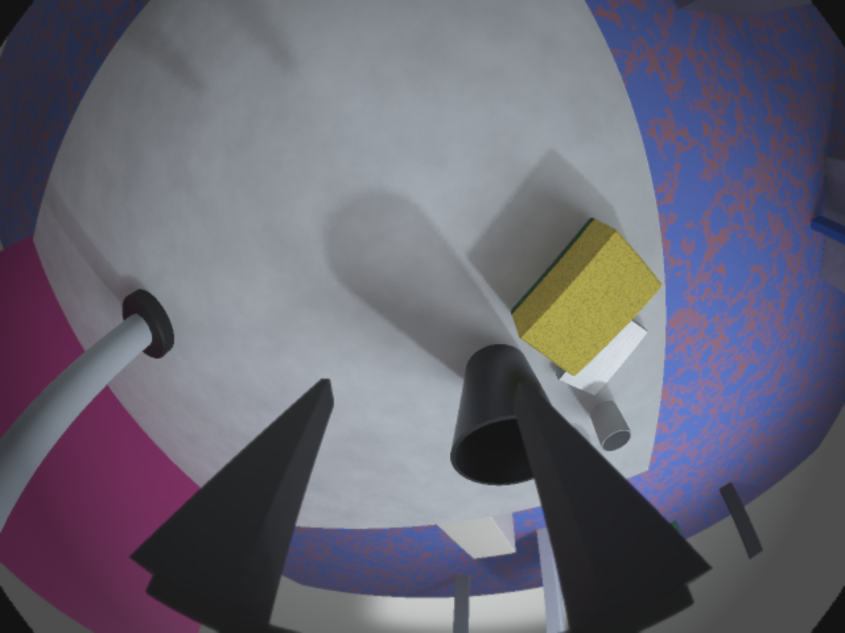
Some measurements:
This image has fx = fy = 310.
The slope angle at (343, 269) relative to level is 0°.
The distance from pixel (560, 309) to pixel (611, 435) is 7.4 inches.
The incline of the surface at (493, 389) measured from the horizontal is 82°.
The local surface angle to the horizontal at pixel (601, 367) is 0°.
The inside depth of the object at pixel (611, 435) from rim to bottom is 1.4 inches.
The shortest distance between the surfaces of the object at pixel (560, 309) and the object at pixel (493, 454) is 0.7 inches.
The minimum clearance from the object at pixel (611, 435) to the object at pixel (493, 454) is 3.5 inches.
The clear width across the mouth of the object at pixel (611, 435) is 1.2 inches.
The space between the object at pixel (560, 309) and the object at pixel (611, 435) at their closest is 3.6 inches.
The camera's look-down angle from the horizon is 61°.
